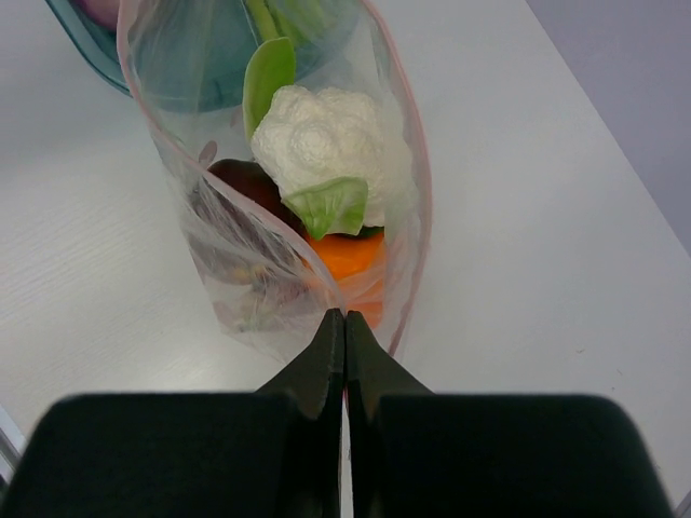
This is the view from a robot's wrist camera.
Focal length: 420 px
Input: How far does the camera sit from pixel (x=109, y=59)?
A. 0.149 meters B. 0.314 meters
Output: B
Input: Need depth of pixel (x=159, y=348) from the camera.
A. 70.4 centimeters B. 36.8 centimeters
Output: B
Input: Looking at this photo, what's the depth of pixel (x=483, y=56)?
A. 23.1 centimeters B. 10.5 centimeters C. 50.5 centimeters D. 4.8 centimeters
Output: C
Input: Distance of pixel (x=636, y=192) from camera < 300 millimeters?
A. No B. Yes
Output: A
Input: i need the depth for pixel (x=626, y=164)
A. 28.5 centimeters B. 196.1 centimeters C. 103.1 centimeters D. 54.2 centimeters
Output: D
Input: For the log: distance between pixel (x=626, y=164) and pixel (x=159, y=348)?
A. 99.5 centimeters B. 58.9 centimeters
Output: B
